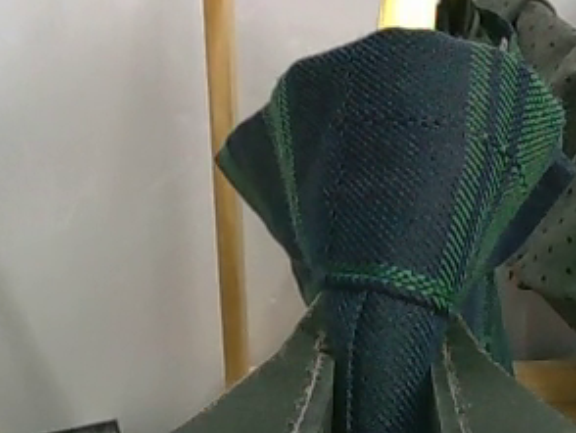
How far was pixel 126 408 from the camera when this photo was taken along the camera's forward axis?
0.830 meters

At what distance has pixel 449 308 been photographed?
10.6 cm

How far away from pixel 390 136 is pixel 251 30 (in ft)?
2.038

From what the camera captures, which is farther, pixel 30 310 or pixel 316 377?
pixel 30 310

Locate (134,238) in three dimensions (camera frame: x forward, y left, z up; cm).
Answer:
(76.0, 14.4, -2.0)

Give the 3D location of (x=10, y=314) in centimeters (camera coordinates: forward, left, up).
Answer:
(76.4, 25.8, -9.2)

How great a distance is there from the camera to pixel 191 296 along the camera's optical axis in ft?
2.619

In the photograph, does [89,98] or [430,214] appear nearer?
[430,214]

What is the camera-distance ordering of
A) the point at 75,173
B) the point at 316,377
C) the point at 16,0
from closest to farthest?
the point at 316,377 → the point at 16,0 → the point at 75,173

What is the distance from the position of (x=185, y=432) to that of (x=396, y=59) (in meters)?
0.062

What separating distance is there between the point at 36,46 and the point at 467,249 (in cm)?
63.0

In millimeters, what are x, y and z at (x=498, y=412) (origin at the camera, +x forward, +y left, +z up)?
(85, -24, -22)

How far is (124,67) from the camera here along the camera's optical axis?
0.693m

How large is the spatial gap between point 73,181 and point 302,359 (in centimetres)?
65.0

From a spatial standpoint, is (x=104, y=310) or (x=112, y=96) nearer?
(x=112, y=96)

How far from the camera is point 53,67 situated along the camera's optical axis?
0.682 m

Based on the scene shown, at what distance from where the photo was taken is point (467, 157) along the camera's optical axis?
0.108 m

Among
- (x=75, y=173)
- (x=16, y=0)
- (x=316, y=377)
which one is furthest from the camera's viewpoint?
(x=75, y=173)

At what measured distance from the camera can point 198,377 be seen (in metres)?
0.835

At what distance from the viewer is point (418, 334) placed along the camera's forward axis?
0.102 m

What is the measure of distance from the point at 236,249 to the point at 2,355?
293mm

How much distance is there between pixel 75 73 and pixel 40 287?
208 mm

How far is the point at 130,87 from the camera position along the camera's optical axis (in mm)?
701
